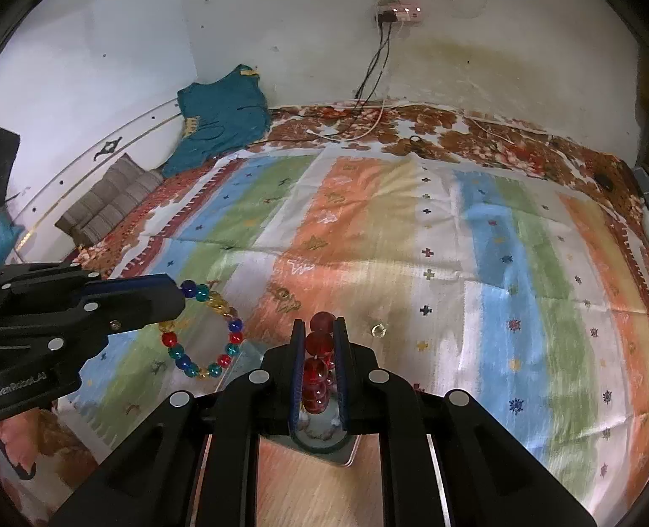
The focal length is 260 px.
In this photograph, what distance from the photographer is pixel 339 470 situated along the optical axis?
0.644 feet

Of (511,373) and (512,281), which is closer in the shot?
(511,373)

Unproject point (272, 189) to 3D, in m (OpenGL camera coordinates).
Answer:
(-0.121, 0.172, -0.576)

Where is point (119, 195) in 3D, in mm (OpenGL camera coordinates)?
(-656, 221, -617)

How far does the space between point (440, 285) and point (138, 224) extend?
0.731 metres

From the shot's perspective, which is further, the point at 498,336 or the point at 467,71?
the point at 467,71

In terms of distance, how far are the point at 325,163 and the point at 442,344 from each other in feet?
1.693

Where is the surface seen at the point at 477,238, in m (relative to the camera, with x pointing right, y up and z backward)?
(0.268, 0.045, -0.397)

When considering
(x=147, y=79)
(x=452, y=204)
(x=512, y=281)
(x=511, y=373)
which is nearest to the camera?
(x=511, y=373)

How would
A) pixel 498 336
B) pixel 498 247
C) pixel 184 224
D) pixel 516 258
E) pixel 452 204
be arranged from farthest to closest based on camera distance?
pixel 184 224
pixel 452 204
pixel 498 247
pixel 516 258
pixel 498 336

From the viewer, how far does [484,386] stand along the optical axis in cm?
23.6

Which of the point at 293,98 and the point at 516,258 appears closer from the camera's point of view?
the point at 516,258

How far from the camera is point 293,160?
67.0 centimetres

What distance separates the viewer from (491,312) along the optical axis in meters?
0.295

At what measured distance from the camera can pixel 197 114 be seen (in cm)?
85.6

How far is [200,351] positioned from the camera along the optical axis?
0.991ft

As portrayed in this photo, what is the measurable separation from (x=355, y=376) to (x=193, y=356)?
11.72 inches

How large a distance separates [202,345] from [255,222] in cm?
26.6

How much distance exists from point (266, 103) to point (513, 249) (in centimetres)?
107.0

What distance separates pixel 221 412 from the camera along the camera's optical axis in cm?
5.9

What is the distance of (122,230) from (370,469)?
77.7cm

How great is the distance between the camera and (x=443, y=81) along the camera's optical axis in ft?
2.258

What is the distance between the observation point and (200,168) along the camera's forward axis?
0.748 meters
